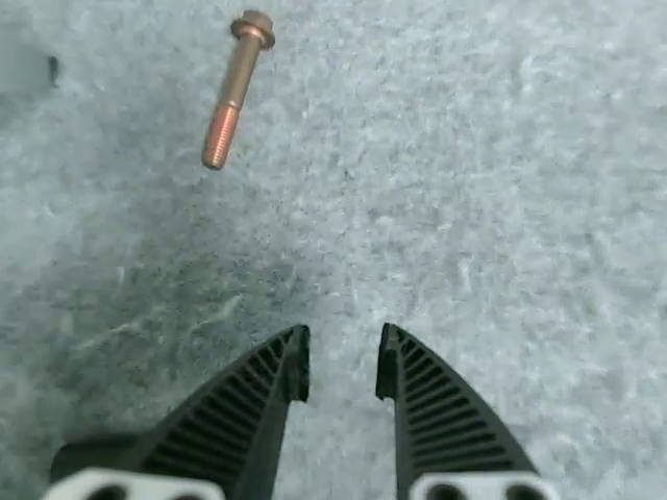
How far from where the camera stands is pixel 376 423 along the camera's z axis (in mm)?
173

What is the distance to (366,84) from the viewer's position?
214mm

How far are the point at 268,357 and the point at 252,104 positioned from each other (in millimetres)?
138

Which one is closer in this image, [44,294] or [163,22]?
[44,294]

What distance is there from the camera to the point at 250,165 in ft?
0.672

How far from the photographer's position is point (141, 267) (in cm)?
19.4

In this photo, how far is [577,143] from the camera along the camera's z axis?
20.1 cm

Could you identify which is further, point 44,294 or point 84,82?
point 84,82

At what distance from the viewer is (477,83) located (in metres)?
0.212

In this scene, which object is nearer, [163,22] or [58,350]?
[58,350]

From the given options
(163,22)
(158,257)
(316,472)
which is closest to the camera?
(316,472)

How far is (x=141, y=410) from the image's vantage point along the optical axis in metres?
0.178

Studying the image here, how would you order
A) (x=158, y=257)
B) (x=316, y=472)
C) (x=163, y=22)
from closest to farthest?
(x=316, y=472)
(x=158, y=257)
(x=163, y=22)

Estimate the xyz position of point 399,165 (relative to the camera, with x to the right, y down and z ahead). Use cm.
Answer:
(2.3, -3.7, 20.2)

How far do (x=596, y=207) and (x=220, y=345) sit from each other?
0.161m

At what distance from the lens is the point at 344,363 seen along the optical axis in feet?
0.589

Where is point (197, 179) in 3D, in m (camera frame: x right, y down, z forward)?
(-0.065, -0.031, 0.204)

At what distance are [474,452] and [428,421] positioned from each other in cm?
1.1

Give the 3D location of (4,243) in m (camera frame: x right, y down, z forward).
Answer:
(-0.145, -0.003, 0.199)

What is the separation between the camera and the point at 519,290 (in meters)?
0.184

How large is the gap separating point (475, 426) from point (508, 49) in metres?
0.184

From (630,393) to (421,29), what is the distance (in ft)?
0.581

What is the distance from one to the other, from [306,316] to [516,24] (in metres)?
0.165
